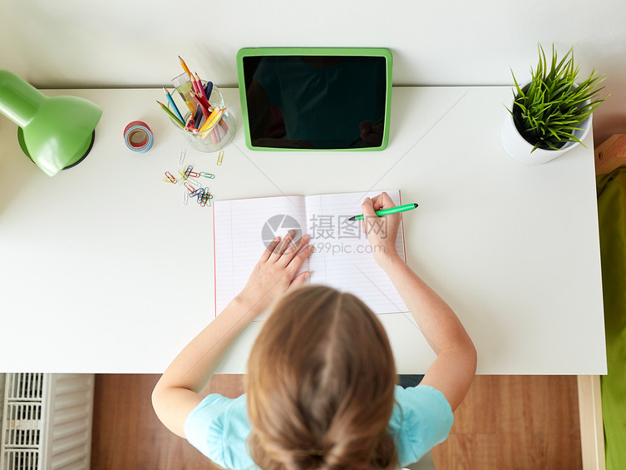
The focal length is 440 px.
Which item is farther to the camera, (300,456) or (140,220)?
(140,220)

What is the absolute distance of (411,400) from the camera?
66 cm

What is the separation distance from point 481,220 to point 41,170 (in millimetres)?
864

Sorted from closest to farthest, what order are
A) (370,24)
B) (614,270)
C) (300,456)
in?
1. (300,456)
2. (370,24)
3. (614,270)

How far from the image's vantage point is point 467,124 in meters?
0.86

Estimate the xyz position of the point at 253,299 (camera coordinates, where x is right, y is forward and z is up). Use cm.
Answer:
(-11, 81, -12)

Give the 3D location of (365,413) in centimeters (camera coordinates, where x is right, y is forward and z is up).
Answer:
(6, 46, -19)

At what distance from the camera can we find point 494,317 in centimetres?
81

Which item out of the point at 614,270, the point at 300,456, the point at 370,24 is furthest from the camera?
the point at 614,270

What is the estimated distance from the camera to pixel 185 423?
691 mm

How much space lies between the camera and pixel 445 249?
0.83m

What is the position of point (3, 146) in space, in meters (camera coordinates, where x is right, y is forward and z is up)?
(-0.62, 0.90, 0.18)

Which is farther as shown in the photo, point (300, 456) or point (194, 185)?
point (194, 185)

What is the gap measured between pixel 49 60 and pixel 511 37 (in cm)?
86

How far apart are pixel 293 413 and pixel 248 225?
451mm

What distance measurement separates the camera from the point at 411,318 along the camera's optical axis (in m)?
0.81

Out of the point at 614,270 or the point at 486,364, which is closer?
the point at 486,364

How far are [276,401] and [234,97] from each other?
0.63 metres

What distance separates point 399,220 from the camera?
82cm

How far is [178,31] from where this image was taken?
77cm

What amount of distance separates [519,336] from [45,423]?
1074 millimetres

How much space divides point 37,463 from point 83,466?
0.93ft

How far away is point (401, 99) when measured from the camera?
89 cm
